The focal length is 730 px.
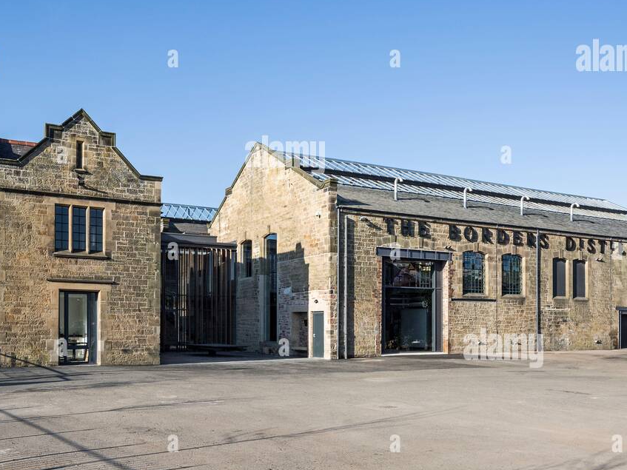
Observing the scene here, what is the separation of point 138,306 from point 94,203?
13.1 feet

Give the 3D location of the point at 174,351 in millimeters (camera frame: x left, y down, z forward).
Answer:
(6895, 5771, 36399)

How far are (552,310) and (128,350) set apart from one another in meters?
21.1

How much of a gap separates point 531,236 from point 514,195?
299 inches

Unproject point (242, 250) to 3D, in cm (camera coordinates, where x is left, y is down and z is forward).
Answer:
(367, 79, 3775)

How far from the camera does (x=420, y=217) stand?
3202cm

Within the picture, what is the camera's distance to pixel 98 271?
83.5ft

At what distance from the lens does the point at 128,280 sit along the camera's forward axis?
26082mm

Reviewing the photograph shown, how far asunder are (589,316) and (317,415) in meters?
28.8

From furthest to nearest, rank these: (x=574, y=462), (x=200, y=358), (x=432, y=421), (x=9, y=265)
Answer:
(x=200, y=358) → (x=9, y=265) → (x=432, y=421) → (x=574, y=462)

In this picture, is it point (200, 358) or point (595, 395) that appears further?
point (200, 358)

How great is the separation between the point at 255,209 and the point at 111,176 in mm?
11157

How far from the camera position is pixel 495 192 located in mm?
42370

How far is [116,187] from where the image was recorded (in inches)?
1023

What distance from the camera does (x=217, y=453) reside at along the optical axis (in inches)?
376

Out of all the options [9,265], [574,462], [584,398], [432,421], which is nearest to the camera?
[574,462]

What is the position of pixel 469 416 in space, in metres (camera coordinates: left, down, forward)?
(-2.77, 3.22, 13.39)

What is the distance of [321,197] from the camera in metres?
30.0

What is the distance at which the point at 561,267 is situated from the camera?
37688 mm

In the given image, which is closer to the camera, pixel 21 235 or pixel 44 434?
pixel 44 434

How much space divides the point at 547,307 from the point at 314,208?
1357 cm

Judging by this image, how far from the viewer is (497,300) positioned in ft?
113

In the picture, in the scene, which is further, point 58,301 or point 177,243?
point 177,243
